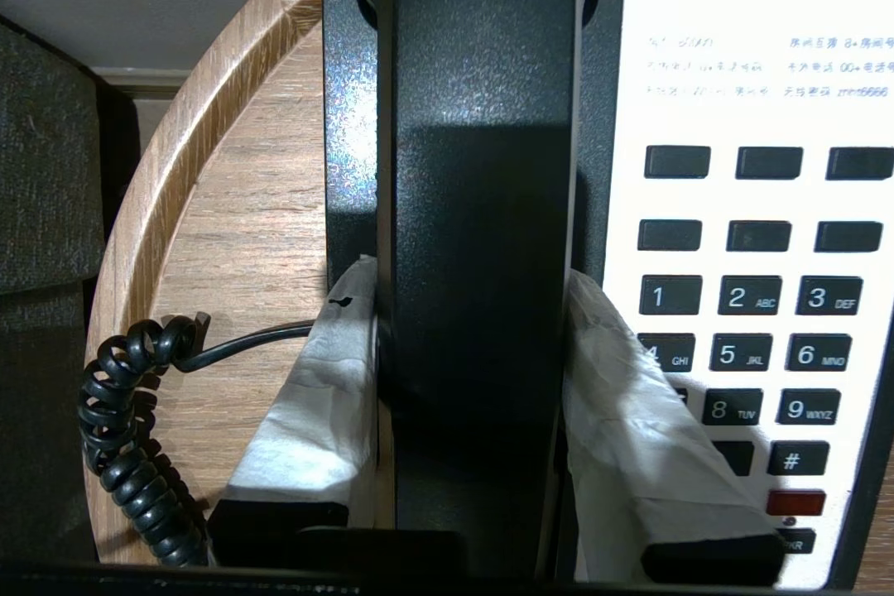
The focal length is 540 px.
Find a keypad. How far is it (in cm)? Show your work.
Pixel: (739, 348)
Edge pixels: (712, 352), (770, 352)
Size in the image = 770 - 712 = 58 px
True size ≈ 1.5 cm
Depth = focal length * true size / size in the image = 540 * 1.5 / 58 = 14.0 cm
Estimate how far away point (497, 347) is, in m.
0.12
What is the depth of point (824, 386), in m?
0.14
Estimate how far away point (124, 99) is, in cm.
71.9
